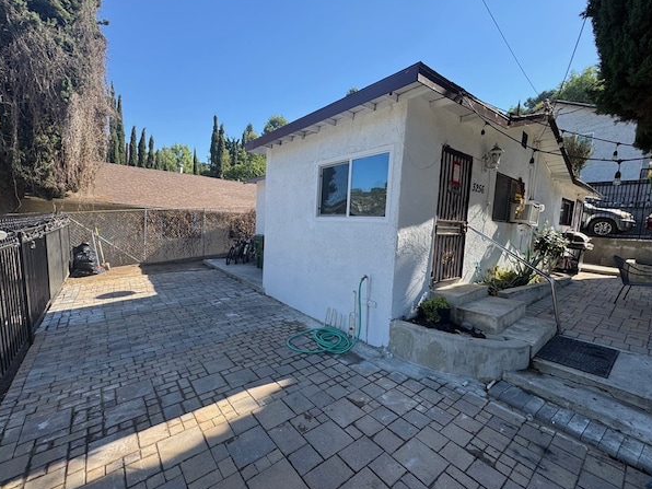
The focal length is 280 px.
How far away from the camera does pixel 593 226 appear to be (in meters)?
11.3

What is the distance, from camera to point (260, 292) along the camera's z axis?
6.62 m

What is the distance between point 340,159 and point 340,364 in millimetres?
3036

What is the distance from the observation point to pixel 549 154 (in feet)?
22.2

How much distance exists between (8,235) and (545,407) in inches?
246

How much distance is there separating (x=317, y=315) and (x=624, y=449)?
12.2 ft

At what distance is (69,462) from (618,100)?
250 inches

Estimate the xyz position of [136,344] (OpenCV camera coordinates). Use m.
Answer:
(-2.63, 1.37, 3.79)

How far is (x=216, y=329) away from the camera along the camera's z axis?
4.37 metres

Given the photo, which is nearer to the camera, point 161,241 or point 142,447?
point 142,447

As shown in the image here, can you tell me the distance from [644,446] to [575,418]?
41cm

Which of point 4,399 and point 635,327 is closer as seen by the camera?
point 4,399

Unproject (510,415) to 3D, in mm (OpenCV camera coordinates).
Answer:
(1745, 1616, 2624)

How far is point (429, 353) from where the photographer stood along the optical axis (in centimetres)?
337

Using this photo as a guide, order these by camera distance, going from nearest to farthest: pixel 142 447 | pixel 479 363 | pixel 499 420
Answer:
pixel 142 447 < pixel 499 420 < pixel 479 363

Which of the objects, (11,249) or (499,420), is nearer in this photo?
(499,420)

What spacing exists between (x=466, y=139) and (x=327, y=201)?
2465 millimetres

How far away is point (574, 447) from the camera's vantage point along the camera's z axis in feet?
7.36

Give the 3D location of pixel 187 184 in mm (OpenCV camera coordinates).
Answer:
(-7989, -3477, 15935)

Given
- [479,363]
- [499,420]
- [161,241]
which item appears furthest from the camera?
[161,241]

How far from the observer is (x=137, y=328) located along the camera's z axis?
432 centimetres

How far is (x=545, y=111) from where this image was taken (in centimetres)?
519

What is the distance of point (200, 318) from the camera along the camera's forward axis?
4819 millimetres
